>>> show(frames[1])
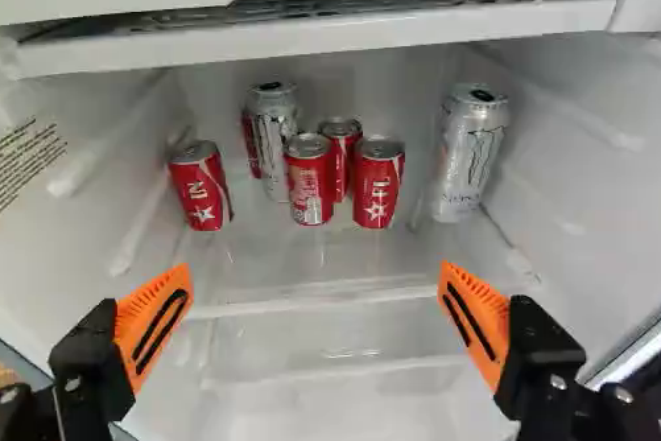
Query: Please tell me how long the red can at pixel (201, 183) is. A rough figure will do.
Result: ~11 cm
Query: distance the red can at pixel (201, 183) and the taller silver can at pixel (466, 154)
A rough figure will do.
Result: ~29 cm
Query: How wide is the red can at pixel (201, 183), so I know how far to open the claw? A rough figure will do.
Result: ~6 cm
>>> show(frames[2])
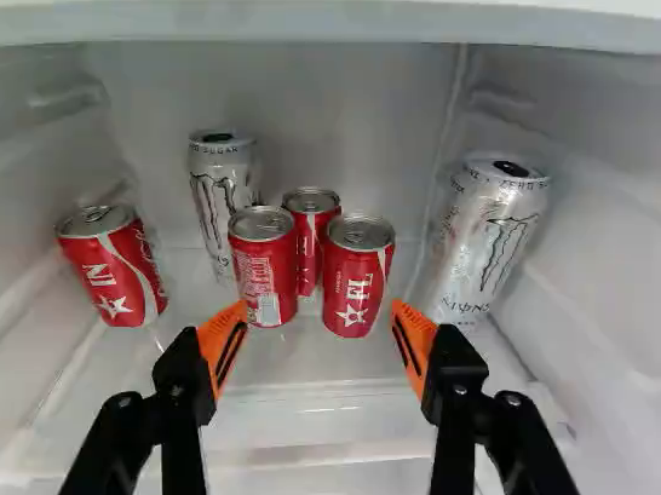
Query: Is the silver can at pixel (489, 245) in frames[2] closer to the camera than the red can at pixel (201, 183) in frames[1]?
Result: yes
